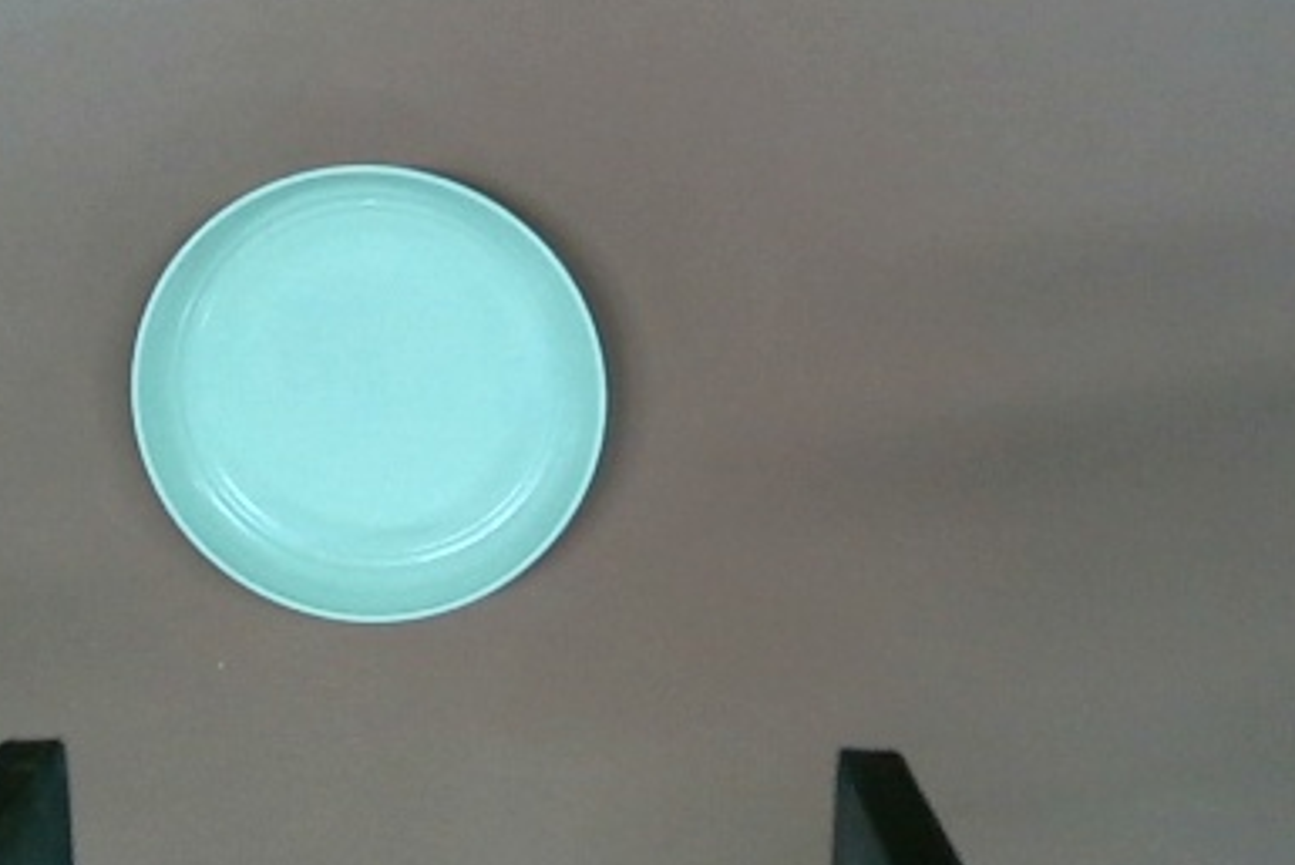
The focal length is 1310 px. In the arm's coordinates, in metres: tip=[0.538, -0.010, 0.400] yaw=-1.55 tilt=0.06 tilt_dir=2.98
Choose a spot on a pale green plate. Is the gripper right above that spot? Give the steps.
Pale green plate: pixel (371, 392)
Spot straight below the gripper: (525, 281)
Error right in the image ≈ -0.067 m
Error up in the image ≈ -0.050 m
Image right, in the arm's axes = (cos(yaw), sin(yaw)) = (cos(-1.55), sin(-1.55)) = (0.021, -1.000)
Image up, in the arm's axes = (-sin(yaw), cos(yaw)) = (1.000, 0.021)
Move = error right · image right + error up · image up = -0.067 · (0.021, -1.000) + (-0.050) · (1.000, 0.021) = (-0.051, 0.066) m
Goal = tip + move = (0.538, -0.010) + (-0.051, 0.066) = (0.487, 0.056) m
Distance to move = √((-0.051)² + 0.066²) = 0.083 m
Lined up (within 0.02 m)? 0.083 ≥ 0.02, so no
